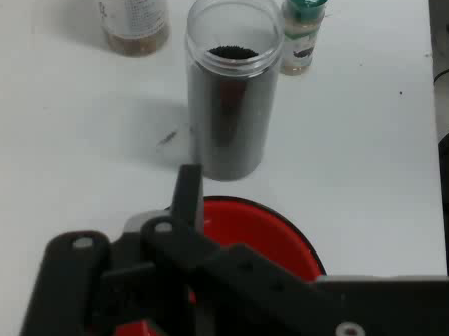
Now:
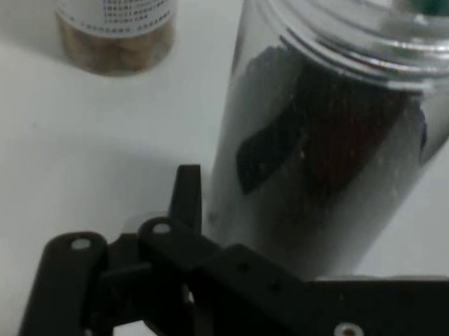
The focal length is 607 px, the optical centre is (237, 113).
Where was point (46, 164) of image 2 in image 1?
[107, 110]
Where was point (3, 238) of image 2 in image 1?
[92, 149]
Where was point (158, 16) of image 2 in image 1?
[158, 25]
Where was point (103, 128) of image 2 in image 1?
[134, 88]
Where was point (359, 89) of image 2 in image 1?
[227, 81]
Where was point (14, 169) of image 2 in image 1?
[91, 114]
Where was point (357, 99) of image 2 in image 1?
[227, 84]
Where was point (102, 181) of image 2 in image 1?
[137, 117]
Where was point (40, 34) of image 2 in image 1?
[93, 36]
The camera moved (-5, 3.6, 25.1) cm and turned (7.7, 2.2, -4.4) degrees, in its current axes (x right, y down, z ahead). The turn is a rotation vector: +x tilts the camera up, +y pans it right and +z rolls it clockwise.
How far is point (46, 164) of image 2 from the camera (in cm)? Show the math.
Same point in image 1: (107, 110)
Lens distortion: small
Without the rotation = (107, 110) rotated by (-7.7, -2.2, 4.4) degrees = (79, 181)
Parallax in x = 79 − 46 = 33 px
Pixels from centre = 79 − 237 = -158 px
Depth = (focal length × move right − pixels from centre × move ahead) / parallax = (607 × (-5) − (-158) × 25.1) / 33 = (-3035 − (-3965.8)) / 33 = 930.8 / 33 = 28.2 cm
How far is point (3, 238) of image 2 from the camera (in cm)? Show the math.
Same point in image 1: (92, 149)
Lens distortion: small
Without the rotation = (92, 149) rotated by (-7.7, -2.2, 4.4) degrees = (59, 220)
Parallax in x = 59 − 3 = 56 px
Pixels from centre = 59 − 237 = -178 px
Depth = (focal length × move right − pixels from centre × move ahead) / parallax = (607 × (-5) − (-178) × 25.1) / 56 = (-3035 − (-4467.8)) / 56 = 1432.8 / 56 = 25.6 cm
